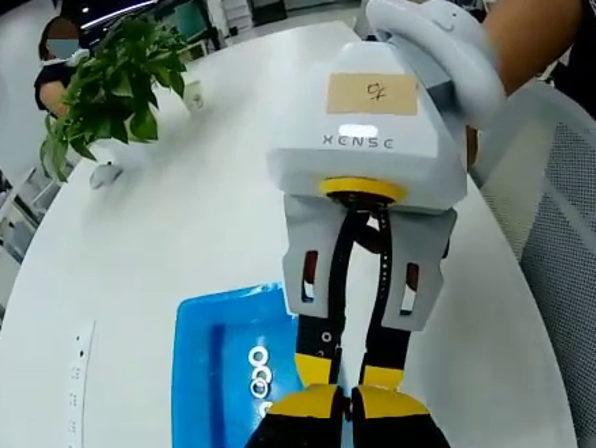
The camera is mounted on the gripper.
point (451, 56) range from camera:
6.9 centimeters.
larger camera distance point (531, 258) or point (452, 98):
Point (531, 258).
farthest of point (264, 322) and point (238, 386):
Point (264, 322).
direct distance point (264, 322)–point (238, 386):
6.9 centimeters.
